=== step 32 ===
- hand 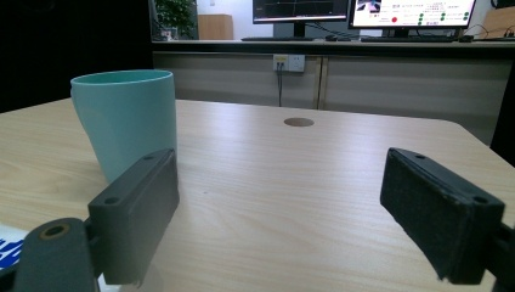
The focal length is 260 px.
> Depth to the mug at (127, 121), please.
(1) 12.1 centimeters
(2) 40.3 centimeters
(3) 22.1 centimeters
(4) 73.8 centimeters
(3) 22.1 centimeters
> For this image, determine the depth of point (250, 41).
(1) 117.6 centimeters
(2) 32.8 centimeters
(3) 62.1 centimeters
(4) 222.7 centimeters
(1) 117.6 centimeters
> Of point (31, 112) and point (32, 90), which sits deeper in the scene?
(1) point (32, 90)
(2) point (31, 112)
(1) point (32, 90)
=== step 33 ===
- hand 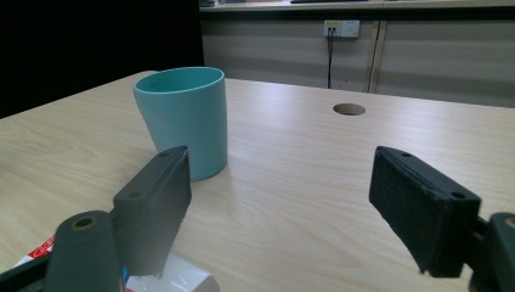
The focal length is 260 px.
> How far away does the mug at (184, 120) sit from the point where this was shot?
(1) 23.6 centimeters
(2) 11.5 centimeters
(1) 23.6 centimeters
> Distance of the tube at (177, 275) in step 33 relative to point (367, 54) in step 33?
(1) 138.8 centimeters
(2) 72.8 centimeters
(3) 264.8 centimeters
(1) 138.8 centimeters
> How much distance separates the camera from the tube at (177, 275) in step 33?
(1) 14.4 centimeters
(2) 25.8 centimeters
(1) 14.4 centimeters
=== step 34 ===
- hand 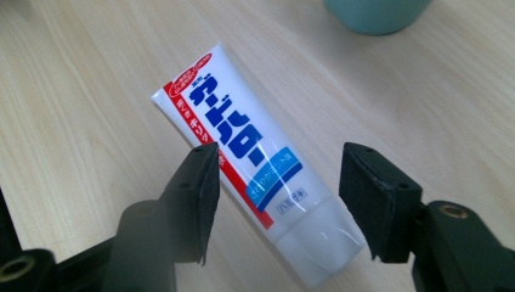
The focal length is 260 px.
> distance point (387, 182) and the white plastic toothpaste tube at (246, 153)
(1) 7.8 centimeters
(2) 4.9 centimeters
(1) 7.8 centimeters
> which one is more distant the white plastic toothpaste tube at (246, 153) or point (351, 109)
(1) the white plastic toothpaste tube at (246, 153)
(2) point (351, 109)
(2) point (351, 109)
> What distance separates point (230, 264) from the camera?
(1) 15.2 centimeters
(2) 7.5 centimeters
(1) 15.2 centimeters
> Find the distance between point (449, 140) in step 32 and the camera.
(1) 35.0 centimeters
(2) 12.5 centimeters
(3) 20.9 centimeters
(1) 35.0 centimeters
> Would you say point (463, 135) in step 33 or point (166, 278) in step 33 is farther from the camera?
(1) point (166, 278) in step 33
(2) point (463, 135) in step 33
(2) point (463, 135) in step 33
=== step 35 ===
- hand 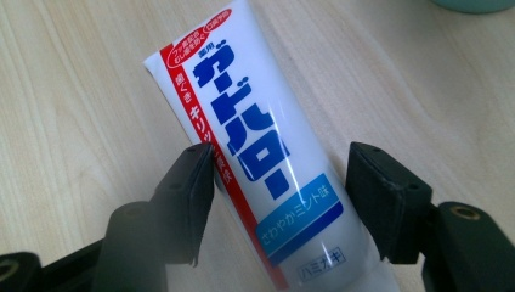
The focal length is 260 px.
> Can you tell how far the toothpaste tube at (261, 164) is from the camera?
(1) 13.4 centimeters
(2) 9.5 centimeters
(2) 9.5 centimeters
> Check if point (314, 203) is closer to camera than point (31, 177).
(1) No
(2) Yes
(2) Yes
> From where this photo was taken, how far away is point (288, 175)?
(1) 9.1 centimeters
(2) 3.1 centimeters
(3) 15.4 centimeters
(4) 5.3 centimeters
(1) 9.1 centimeters
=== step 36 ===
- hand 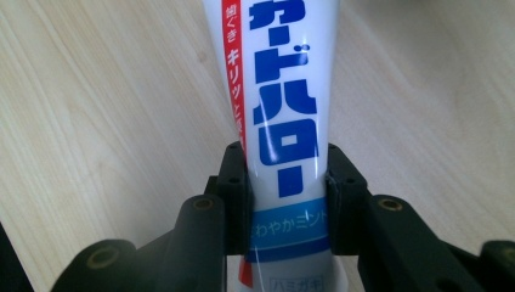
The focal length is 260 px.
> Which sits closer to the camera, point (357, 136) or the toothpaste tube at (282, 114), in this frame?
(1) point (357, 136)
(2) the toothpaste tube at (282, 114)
(2) the toothpaste tube at (282, 114)
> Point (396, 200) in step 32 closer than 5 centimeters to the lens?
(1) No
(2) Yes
(1) No
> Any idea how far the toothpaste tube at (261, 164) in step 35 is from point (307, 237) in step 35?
2.9 centimeters
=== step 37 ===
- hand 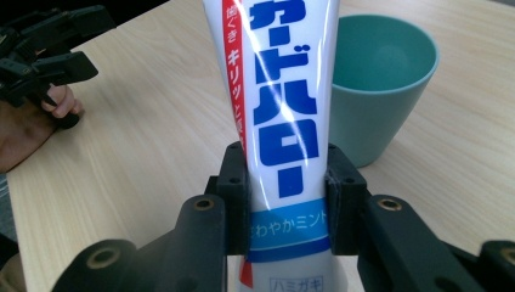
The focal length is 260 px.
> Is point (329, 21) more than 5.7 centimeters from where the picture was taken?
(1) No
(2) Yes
(2) Yes
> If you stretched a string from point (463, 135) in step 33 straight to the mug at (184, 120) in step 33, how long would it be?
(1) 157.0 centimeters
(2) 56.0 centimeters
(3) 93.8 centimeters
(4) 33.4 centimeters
(4) 33.4 centimeters
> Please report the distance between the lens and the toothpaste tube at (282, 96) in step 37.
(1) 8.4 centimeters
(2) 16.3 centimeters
(1) 8.4 centimeters
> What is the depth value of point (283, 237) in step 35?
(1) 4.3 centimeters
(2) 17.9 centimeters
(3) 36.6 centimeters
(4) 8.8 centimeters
(4) 8.8 centimeters
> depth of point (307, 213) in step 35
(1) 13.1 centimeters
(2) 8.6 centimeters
(2) 8.6 centimeters
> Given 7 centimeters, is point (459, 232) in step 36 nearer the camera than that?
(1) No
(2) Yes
(1) No
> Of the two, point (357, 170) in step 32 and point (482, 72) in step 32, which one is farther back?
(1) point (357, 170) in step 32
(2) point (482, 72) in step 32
(2) point (482, 72) in step 32
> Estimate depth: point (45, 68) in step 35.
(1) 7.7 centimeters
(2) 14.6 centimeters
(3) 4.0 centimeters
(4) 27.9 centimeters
(2) 14.6 centimeters
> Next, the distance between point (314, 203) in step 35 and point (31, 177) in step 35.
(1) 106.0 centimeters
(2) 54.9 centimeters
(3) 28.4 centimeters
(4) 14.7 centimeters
(4) 14.7 centimeters
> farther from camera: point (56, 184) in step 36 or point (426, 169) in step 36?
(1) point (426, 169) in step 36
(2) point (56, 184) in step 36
(2) point (56, 184) in step 36
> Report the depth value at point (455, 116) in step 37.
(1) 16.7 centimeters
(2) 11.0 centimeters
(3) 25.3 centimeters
(3) 25.3 centimeters
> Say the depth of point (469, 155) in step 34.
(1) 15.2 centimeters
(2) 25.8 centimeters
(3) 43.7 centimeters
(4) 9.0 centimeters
(1) 15.2 centimeters
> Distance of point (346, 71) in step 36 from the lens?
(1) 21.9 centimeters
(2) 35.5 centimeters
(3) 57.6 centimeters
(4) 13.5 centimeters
(4) 13.5 centimeters
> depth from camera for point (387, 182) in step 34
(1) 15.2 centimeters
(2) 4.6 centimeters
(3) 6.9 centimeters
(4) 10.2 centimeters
(3) 6.9 centimeters
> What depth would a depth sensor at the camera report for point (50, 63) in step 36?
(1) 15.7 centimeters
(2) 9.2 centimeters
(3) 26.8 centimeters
(1) 15.7 centimeters
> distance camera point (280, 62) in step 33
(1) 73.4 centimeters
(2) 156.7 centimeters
(2) 156.7 centimeters
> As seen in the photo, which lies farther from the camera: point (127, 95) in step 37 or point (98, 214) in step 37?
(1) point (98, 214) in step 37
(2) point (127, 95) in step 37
(2) point (127, 95) in step 37
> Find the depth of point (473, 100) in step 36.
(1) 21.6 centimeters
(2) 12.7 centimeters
(2) 12.7 centimeters
